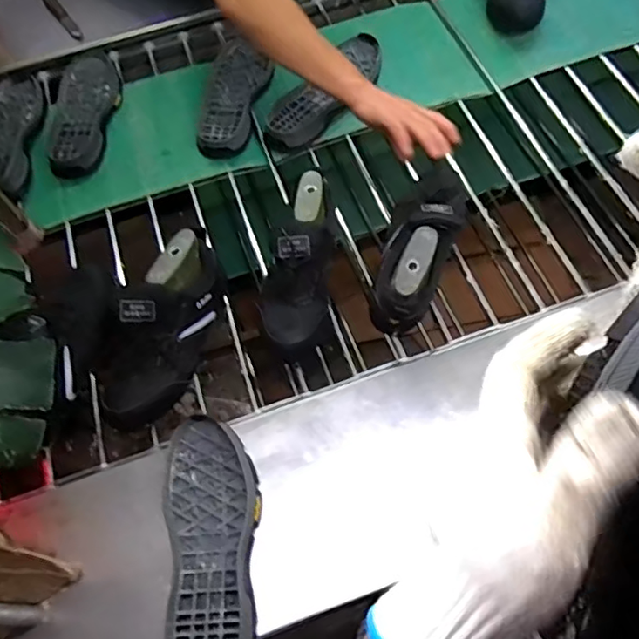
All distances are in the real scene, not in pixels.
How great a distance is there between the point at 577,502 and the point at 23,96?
3.849 feet

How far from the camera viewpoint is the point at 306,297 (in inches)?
30.42

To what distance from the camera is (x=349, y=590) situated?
0.655 m

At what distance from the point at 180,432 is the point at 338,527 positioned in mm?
227

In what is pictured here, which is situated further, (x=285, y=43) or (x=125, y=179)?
(x=125, y=179)

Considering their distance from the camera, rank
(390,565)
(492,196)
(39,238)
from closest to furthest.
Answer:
(390,565)
(39,238)
(492,196)

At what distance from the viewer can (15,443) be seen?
0.684 m

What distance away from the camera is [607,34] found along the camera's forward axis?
1081mm

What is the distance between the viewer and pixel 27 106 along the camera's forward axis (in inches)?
41.40

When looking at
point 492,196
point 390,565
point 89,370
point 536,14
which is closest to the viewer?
point 390,565

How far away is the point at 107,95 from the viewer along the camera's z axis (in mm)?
1062

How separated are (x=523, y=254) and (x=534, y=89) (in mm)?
350

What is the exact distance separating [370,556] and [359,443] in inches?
5.25

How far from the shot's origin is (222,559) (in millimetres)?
631

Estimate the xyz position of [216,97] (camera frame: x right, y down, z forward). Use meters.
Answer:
(-0.185, -0.400, 1.022)

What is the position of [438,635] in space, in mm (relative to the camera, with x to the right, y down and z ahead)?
(53, 140, 250)

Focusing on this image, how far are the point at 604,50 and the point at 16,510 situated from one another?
1.220m

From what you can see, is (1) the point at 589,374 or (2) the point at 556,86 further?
(2) the point at 556,86

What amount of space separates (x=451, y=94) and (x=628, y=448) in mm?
952

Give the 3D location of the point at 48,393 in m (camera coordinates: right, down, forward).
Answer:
(-0.342, 0.094, 0.708)

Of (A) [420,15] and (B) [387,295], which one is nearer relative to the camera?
(B) [387,295]

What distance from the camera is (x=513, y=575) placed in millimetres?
230

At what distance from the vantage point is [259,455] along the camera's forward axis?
2.294 ft
